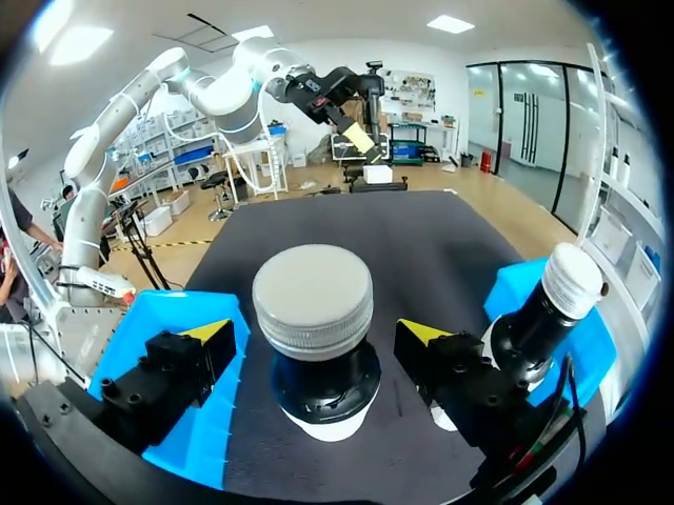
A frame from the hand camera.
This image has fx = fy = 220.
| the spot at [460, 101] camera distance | 3299 millimeters |
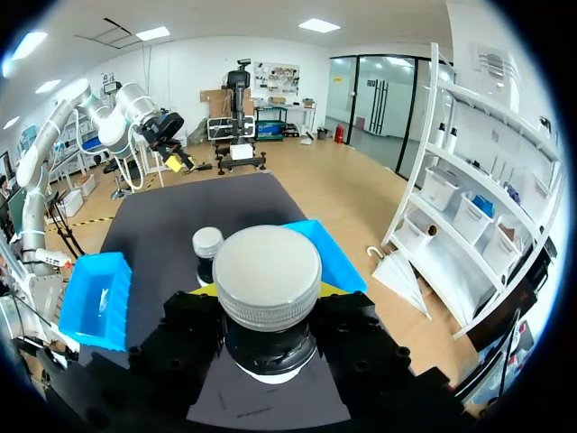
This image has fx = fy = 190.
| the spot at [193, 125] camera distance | 3696 millimeters |
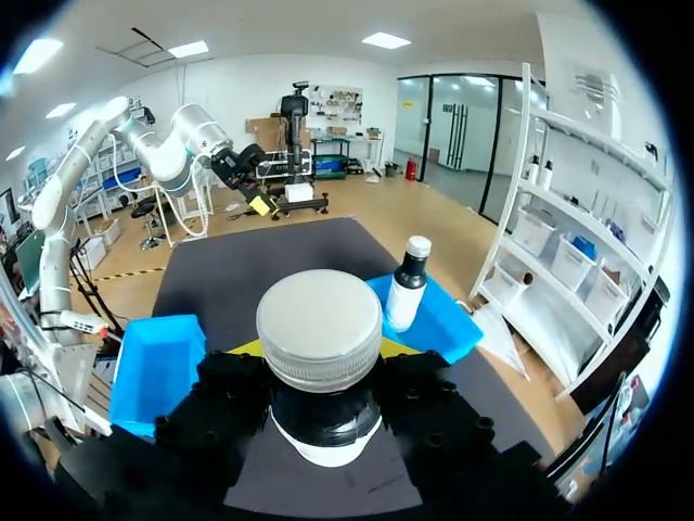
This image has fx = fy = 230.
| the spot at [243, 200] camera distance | 3094 millimeters |
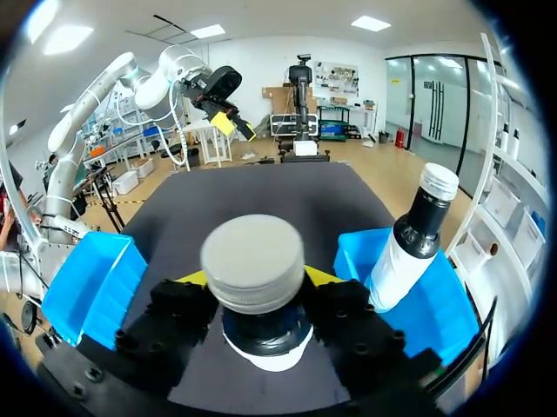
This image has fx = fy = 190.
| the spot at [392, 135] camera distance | 3696 millimeters |
